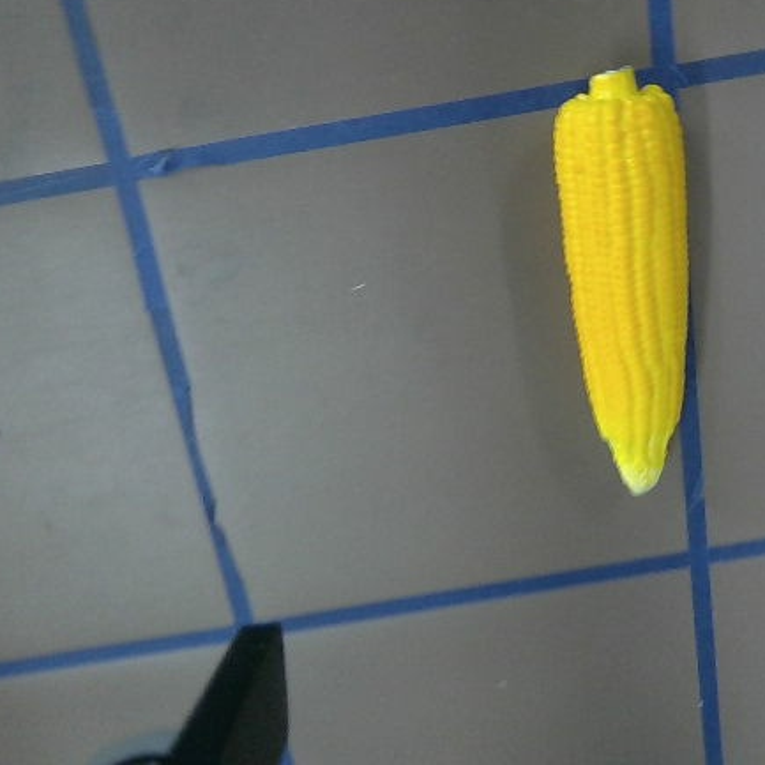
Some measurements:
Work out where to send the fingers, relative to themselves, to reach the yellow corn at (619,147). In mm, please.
44 mm right; 116 mm up; 166 mm forward.
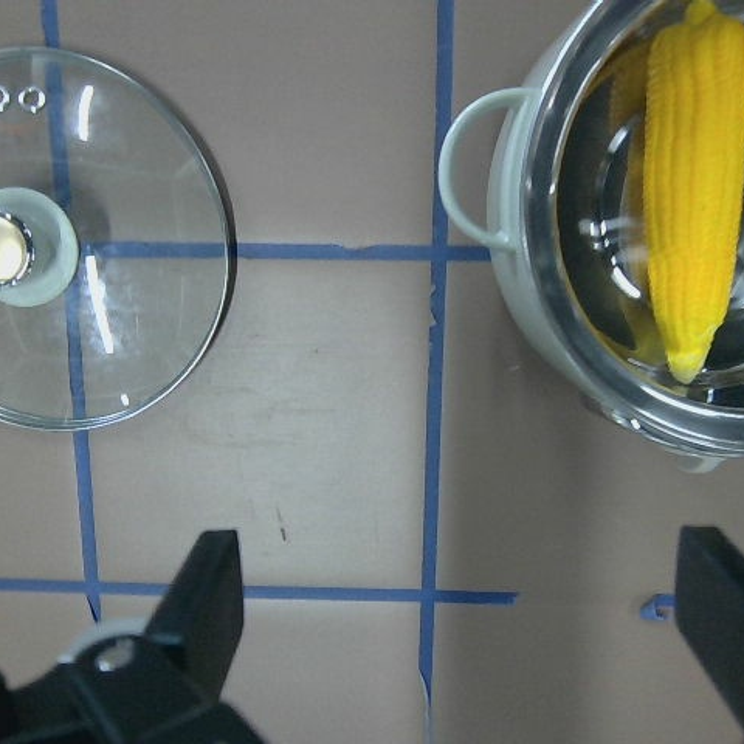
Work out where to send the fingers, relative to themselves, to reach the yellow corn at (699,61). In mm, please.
125 mm right; 144 mm up; 226 mm forward.
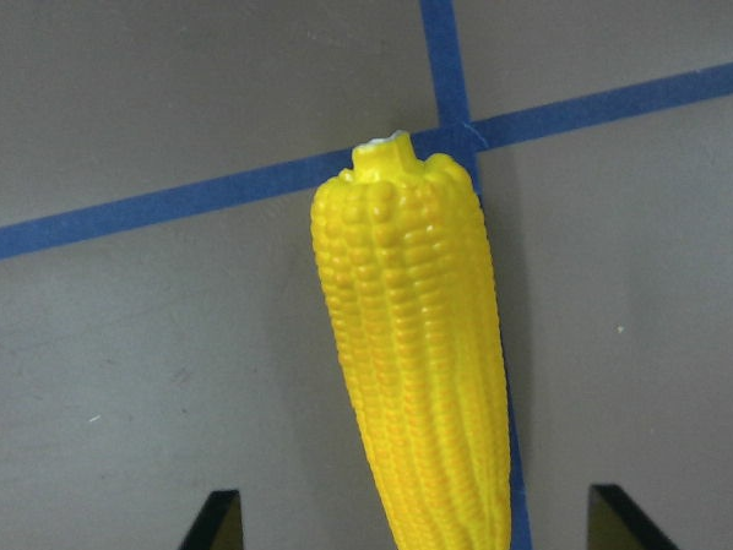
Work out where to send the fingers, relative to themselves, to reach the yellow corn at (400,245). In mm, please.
4 mm left; 72 mm up; 5 mm back.
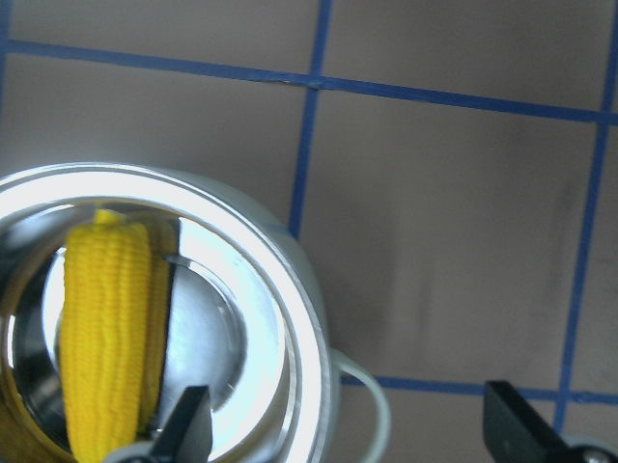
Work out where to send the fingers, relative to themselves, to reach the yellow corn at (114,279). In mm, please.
131 mm left; 19 mm up; 109 mm forward.
